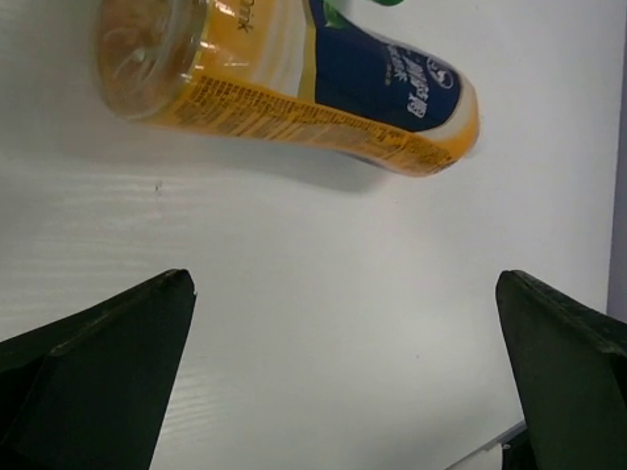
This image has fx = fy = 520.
Q: How far to the left or right of where the gripper is pointing is the dark-labelled orange bottle seen at <279, 59>? (in cm) Answer in a sentence.
A: Centering the tool tip on the dark-labelled orange bottle seen at <279, 59> calls for a sideways translation of 2.0 centimeters left.
